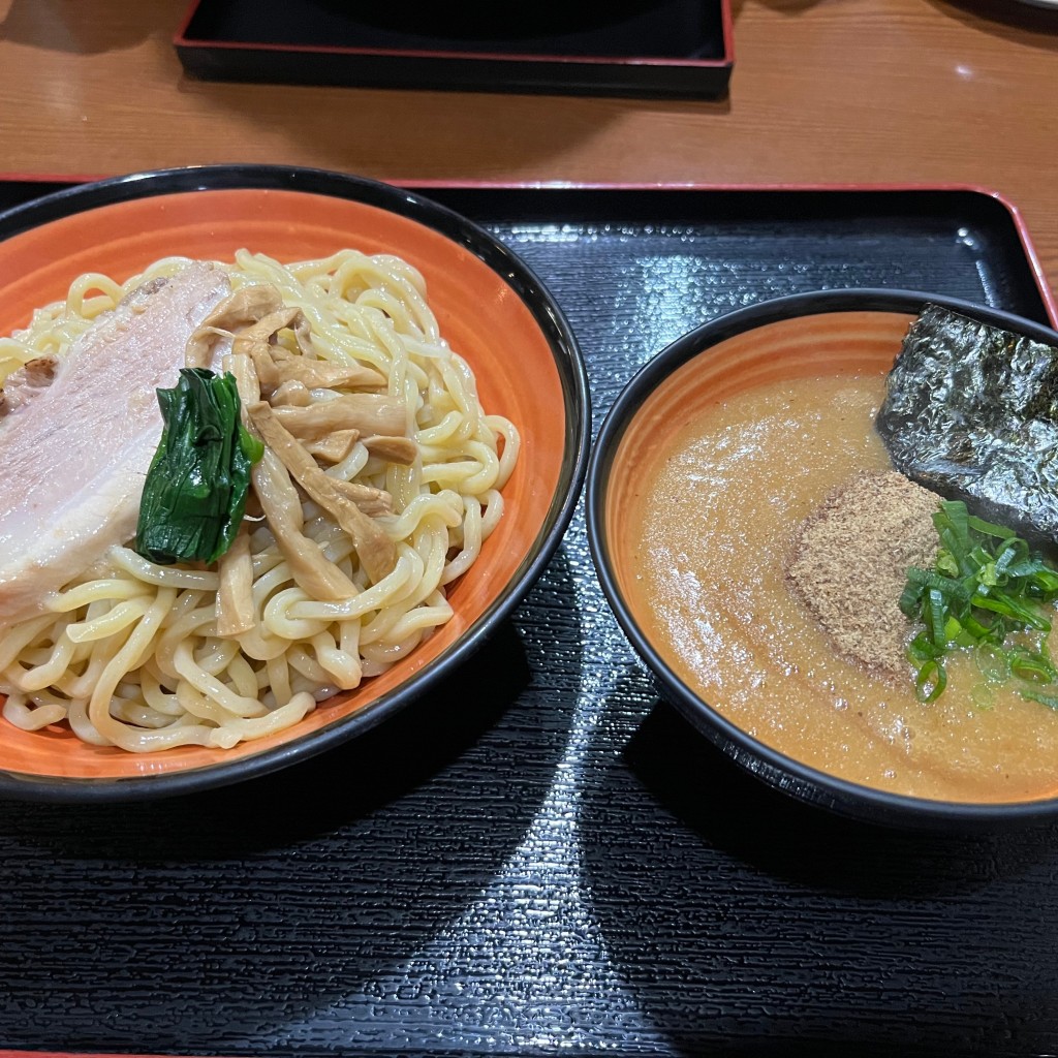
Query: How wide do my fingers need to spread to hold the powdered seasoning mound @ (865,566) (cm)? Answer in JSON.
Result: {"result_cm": 4.3}
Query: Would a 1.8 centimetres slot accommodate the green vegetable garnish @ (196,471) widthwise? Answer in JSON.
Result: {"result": false}
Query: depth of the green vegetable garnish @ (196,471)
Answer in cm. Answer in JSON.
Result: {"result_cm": 31.3}
